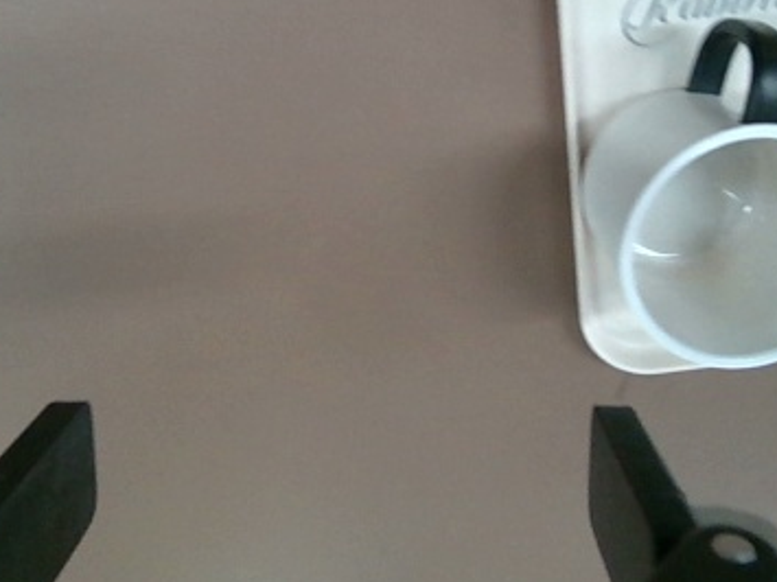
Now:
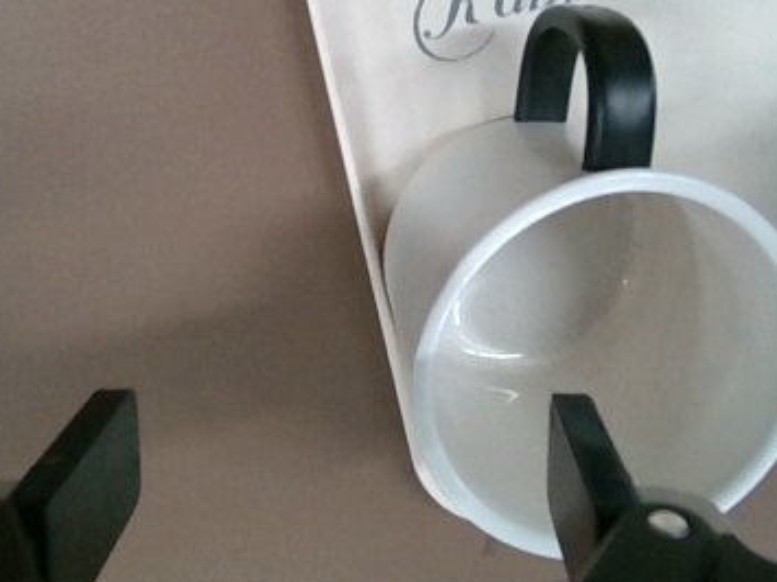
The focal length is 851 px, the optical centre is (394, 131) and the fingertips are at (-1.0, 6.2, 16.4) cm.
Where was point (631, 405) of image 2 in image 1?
[741, 293]
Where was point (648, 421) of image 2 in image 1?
[752, 302]
